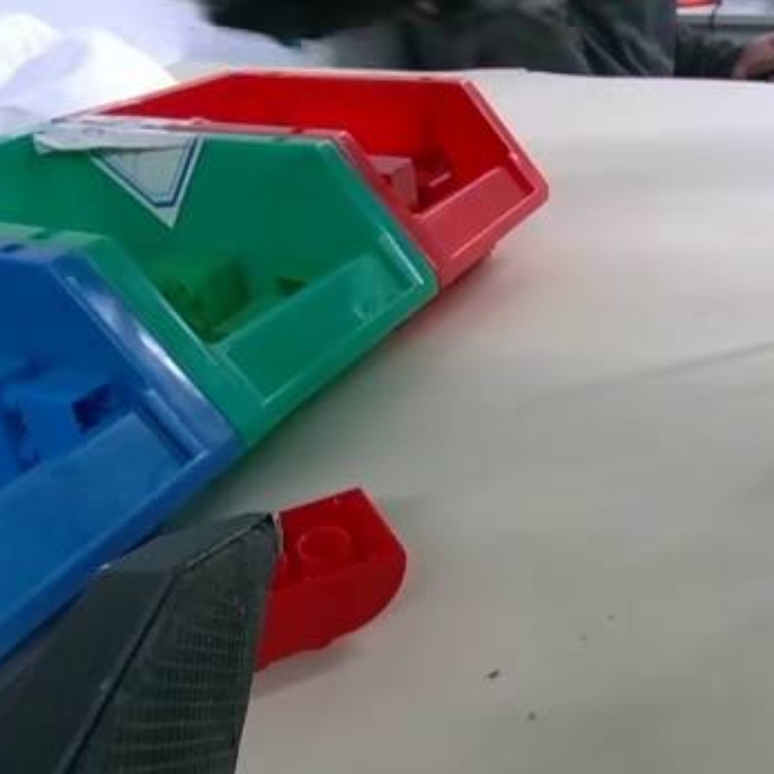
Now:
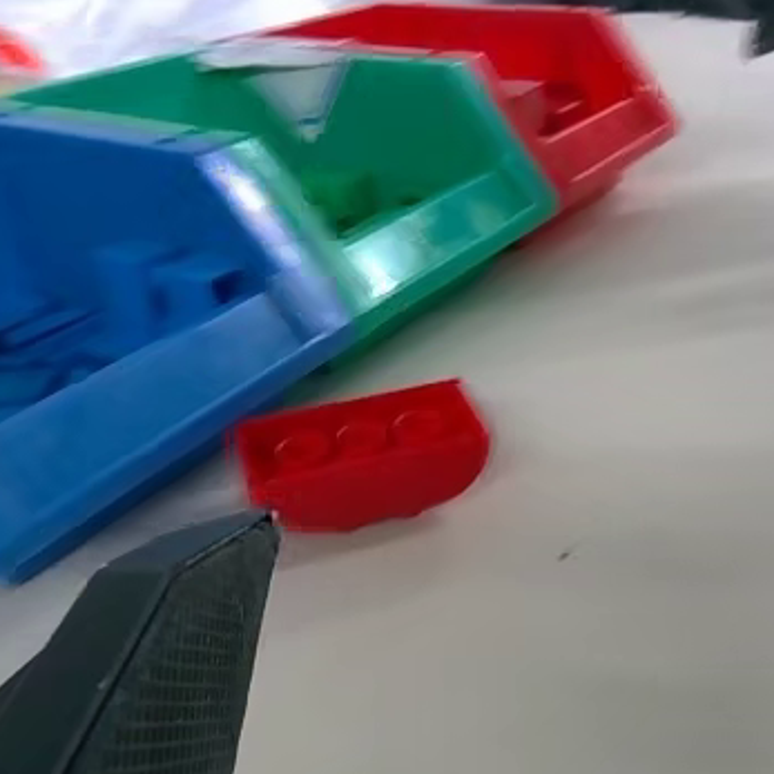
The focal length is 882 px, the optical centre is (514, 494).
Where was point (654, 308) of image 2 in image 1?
[546, 385]
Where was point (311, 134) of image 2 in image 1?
[167, 219]
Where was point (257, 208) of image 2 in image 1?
[121, 318]
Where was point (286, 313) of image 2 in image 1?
[164, 432]
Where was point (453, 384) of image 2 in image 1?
[355, 496]
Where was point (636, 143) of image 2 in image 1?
[509, 213]
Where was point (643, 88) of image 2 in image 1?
[510, 155]
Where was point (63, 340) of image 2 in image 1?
out of view
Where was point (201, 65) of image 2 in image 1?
[39, 147]
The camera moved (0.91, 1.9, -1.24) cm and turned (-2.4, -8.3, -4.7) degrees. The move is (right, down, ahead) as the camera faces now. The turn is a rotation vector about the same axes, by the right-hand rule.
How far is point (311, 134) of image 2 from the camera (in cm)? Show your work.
Same point in image 1: (167, 219)
Lens distortion: small
Without the rotation = (167, 219) rotated by (2.4, 8.3, 4.7) degrees = (328, 169)
Shift in y = 169 - 134 = 35 px
Pixels from centre = 169 - 494 = -325 px
Depth = (focal length × move down - pixels from centre × move ahead) / shift = (882 × 1.9 - (-325) × (-1.24)) / 35 = (1675.8 - 403) / 35 = 1272.8 / 35 = 36.4 cm
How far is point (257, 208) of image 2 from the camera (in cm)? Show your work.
Same point in image 1: (121, 318)
Lens distortion: small
Without the rotation = (121, 318) rotated by (2.4, 8.3, 4.7) degrees = (279, 264)
Shift in y = 264 - 208 = 56 px
Pixels from centre = 264 - 494 = -230 px
Depth = (focal length × move down - pixels from centre × move ahead) / shift = (882 × 1.9 - (-230) × (-1.24)) / 56 = (1675.8 - 285.2) / 56 = 1390.6 / 56 = 24.8 cm
